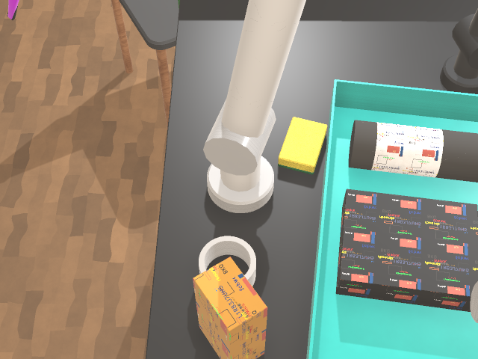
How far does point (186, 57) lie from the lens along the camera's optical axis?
1.42 meters

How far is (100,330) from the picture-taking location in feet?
5.88

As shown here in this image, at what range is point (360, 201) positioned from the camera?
1131mm

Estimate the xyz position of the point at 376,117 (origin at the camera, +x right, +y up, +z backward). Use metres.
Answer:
(0.271, 0.124, -1.319)

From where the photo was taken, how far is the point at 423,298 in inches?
41.93

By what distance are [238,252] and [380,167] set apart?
0.30 m

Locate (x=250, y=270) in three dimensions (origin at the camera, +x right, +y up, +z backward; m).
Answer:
(0.019, -0.146, -1.075)

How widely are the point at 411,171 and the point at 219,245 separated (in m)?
0.37

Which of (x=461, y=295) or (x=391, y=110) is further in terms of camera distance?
(x=391, y=110)

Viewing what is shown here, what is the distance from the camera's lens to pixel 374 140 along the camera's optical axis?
3.867 ft

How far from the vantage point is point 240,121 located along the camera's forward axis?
102.0cm

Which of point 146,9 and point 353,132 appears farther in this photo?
point 146,9

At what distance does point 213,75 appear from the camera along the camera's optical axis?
139.2cm

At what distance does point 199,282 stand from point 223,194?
27.7 cm

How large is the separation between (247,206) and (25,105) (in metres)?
1.35

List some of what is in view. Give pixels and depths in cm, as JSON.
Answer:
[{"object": "box", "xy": [231, 312], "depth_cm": 89.9}]

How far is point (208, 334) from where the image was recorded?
1.03 meters

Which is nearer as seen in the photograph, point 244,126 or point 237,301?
point 237,301
